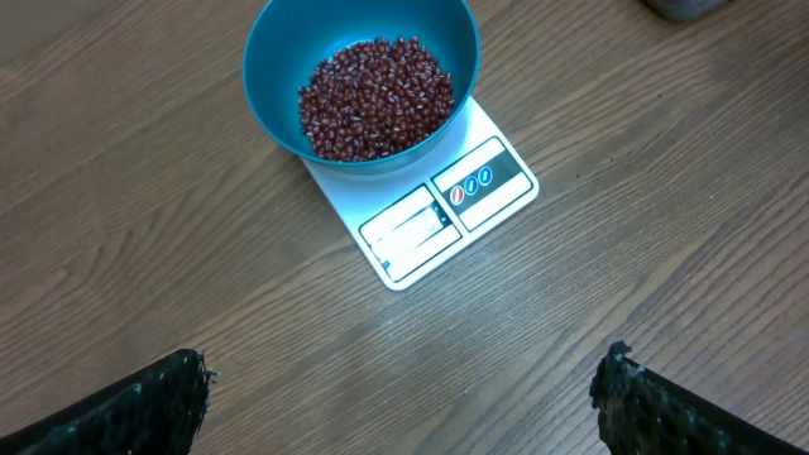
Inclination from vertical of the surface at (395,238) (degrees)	84
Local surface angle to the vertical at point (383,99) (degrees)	80
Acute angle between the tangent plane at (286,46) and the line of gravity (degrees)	10
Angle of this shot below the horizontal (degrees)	75
